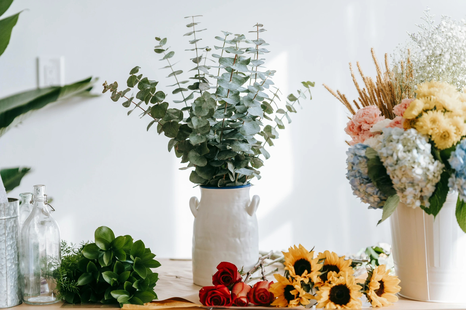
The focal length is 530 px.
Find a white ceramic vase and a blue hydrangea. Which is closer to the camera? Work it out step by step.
White ceramic vase: pixel (223, 230), depth ≈ 128.1 cm
Blue hydrangea: pixel (362, 177), depth ≈ 110.5 cm
Depths: 110.5 < 128.1
Answer: blue hydrangea
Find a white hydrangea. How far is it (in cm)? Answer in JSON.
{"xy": [409, 165], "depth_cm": 101.4}
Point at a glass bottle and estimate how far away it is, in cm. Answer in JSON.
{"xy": [39, 252], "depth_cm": 116.0}
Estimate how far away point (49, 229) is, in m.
1.167
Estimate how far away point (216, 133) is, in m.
1.303
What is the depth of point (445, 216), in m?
1.107
